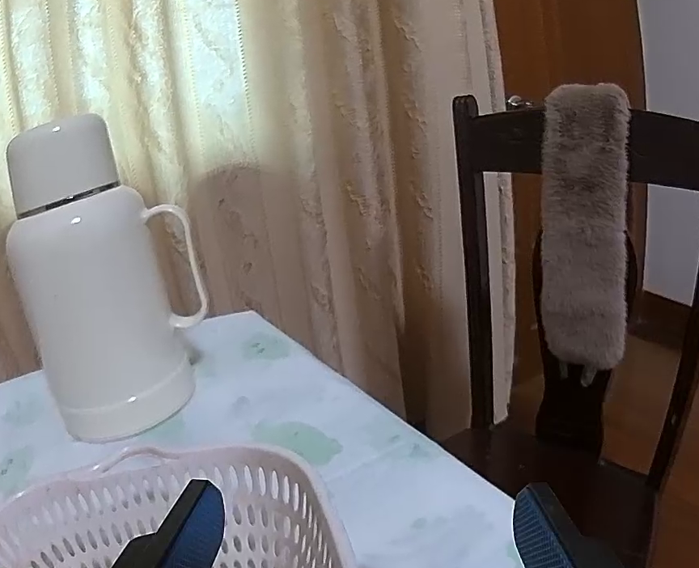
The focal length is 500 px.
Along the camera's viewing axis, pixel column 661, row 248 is 182.4 centimetres out.
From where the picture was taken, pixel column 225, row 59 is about 90.0 centimetres away.
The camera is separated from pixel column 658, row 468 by 58.3 centimetres.
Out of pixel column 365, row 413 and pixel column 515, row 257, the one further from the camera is pixel column 515, row 257.
